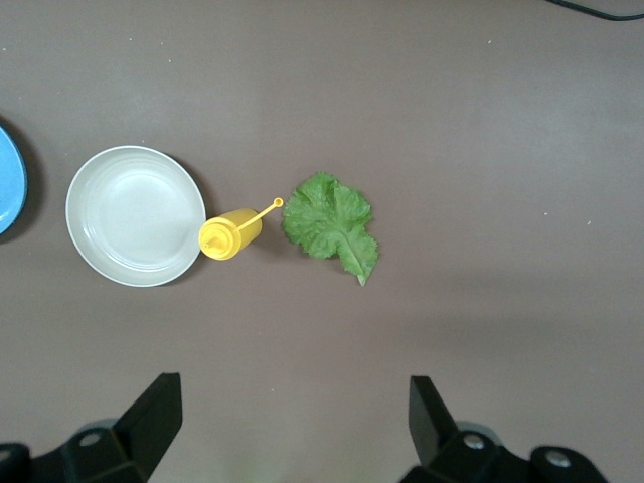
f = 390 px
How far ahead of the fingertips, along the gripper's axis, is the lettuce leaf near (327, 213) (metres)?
It's 0.393 metres.
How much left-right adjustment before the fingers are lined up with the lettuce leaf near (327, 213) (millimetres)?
Probably 19 millimetres right.
